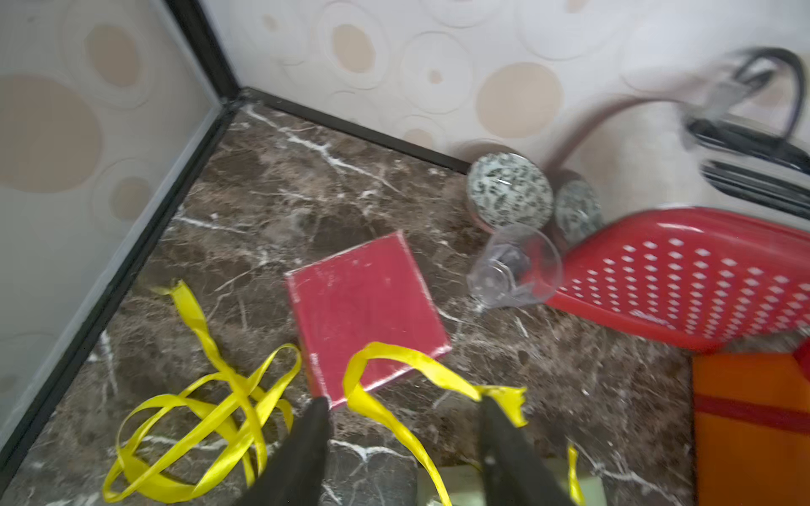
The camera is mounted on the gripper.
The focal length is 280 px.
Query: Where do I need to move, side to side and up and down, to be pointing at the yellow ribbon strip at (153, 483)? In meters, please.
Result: left by 0.240 metres and down by 0.222 metres
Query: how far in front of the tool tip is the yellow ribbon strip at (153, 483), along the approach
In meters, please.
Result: 0.087 metres
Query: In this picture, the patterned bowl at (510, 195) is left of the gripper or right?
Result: right
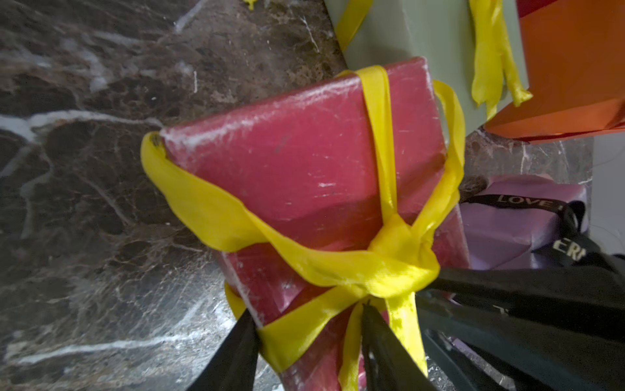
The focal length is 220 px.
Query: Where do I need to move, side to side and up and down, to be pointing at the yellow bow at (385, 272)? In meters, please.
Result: right by 0.026 metres and up by 0.031 metres
